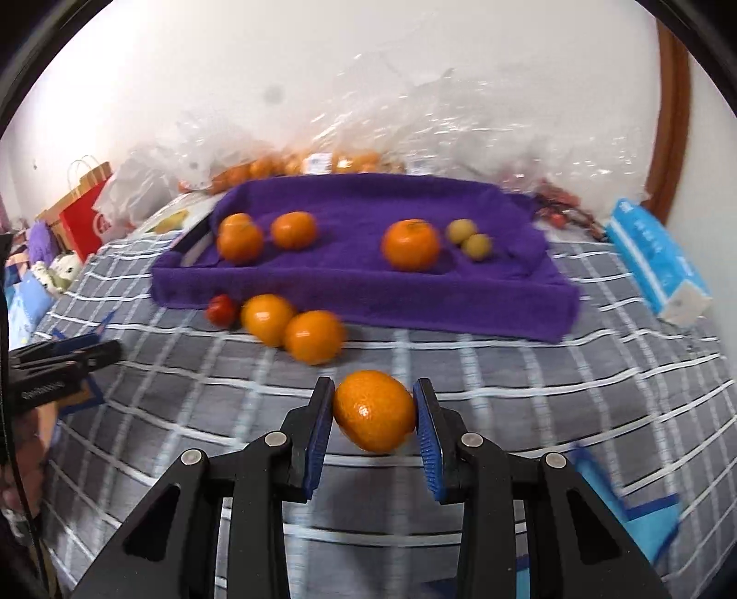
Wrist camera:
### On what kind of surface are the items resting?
A grey and white checked cloth

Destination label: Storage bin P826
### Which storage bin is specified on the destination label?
The specified storage bin is P826.

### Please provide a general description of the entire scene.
A black gripper is positioned around an orange fruit above a grey and white checked cloth. Behind it, a container covered in purple fabric holds several round fruits, with more lying in front of it. Clear plastic bags and additional orange fruits are visible against a pale wall.

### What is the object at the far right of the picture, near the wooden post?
It is a light blue and white package.

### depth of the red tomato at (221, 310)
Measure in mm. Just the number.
178

